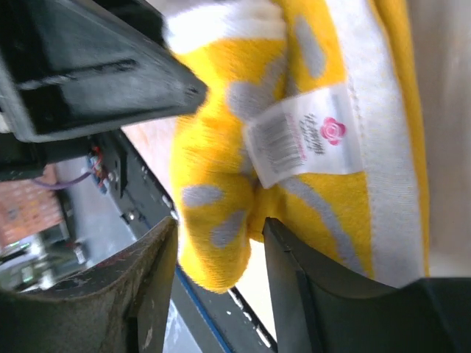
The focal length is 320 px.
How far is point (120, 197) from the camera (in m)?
0.379
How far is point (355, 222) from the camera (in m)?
0.115
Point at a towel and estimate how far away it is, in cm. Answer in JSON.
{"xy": [266, 51], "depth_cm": 11.0}
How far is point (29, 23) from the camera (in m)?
0.127
